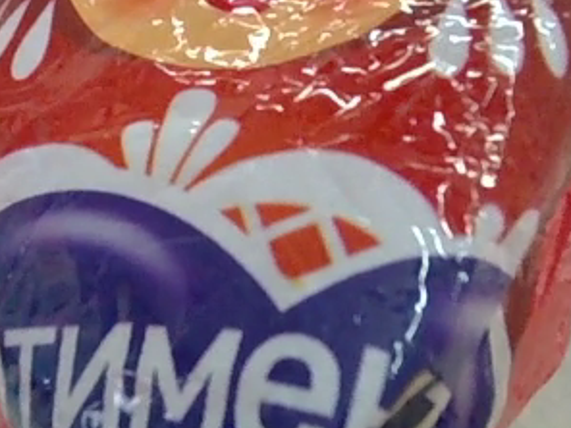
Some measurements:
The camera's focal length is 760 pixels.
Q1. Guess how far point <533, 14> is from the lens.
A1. 66 mm

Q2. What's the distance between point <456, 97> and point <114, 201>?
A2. 28 mm

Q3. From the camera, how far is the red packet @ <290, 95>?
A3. 61 mm

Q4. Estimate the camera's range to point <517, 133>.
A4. 61 mm

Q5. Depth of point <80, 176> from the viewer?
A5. 60 mm

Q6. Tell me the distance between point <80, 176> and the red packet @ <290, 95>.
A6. 18 mm

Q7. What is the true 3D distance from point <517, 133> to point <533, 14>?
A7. 12 mm

